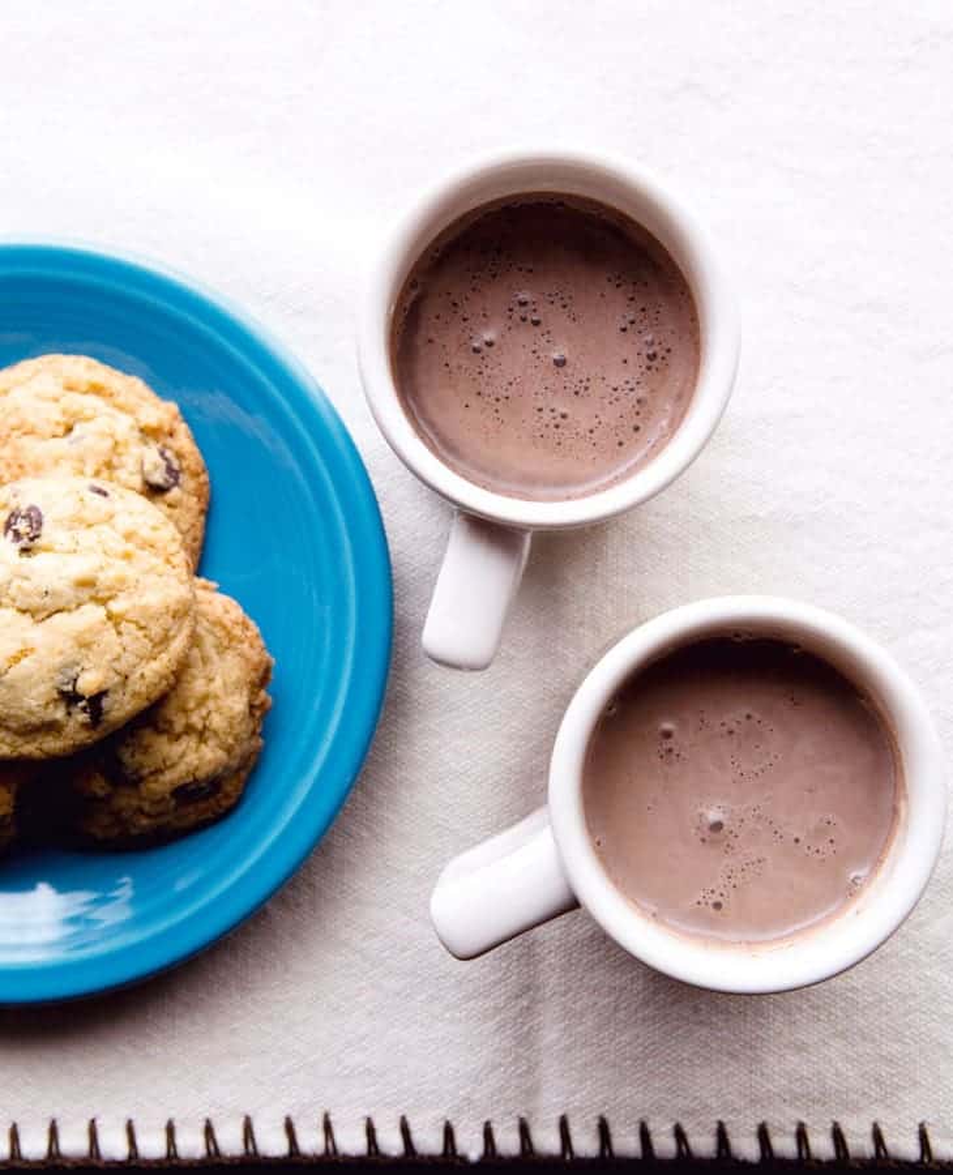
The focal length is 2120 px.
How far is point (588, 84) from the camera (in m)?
0.547
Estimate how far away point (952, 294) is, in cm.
54.2
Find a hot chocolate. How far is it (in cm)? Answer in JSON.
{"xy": [740, 789], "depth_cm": 48.0}
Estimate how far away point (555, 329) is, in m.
0.486
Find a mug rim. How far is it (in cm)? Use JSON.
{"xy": [828, 932], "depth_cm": 47.3}
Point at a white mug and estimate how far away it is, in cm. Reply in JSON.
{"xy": [504, 516], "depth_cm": 45.9}
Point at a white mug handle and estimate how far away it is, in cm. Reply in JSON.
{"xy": [474, 592], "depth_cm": 46.3}
